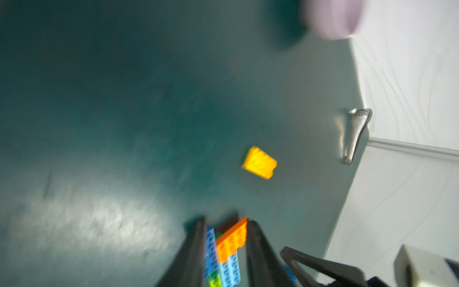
The straight-line distance between the gripper tips and the orange brick at [232, 240] is 0.16 m.
Distance from the fingertips to the yellow studded plastic brick at [260, 163]: 0.17 m.
